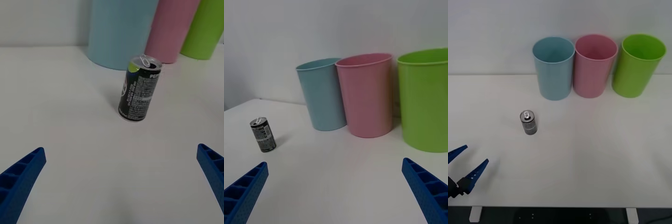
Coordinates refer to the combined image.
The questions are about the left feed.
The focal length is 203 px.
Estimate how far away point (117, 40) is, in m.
0.47
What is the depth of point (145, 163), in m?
0.28
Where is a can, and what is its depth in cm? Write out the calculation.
Pixel: (139, 88)
Endpoints: (127, 119), (148, 56)
Size in the image = sqrt((148 - 127)^2 + (119 - 56)^2) = 66 px
Actual size: about 11.2 cm
Distance = focal length * actual size / size in the image = 203 * 11.2 / 66 = 34.4 cm
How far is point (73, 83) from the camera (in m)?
0.42
